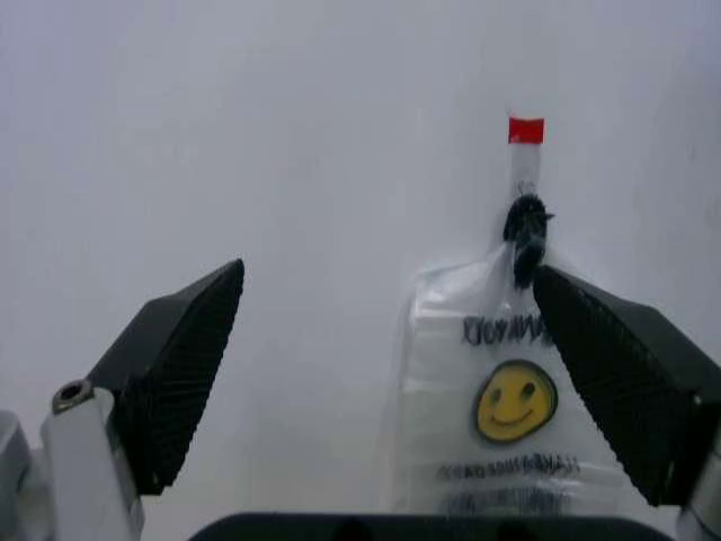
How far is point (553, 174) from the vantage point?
0.48 m

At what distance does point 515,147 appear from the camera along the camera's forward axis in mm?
469

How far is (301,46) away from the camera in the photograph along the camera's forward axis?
40.7 cm

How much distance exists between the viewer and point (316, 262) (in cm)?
44.5

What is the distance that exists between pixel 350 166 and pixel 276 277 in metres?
0.13

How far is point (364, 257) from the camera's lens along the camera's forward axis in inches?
17.88

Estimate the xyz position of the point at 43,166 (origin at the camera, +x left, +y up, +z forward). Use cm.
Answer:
(33.1, 8.6, 37.9)

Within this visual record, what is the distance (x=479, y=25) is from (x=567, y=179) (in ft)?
0.64

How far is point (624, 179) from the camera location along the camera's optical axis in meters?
0.51

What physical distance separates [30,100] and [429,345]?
0.48 m

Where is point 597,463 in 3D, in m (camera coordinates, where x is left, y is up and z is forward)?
(-0.338, -0.199, 0.510)

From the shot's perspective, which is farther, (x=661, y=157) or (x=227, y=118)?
(x=661, y=157)

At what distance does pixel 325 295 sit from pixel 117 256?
0.24 metres

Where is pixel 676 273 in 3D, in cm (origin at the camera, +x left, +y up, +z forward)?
(-47.7, 0.2, 54.1)

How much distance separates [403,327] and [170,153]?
1.029 feet

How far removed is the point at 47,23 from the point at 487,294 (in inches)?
20.80

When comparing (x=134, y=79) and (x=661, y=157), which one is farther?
(x=661, y=157)

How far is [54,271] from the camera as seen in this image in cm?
39.5

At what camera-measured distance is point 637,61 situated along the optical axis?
48.3 cm

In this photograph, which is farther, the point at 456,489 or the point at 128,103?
the point at 456,489

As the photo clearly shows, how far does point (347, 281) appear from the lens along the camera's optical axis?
1.492 ft
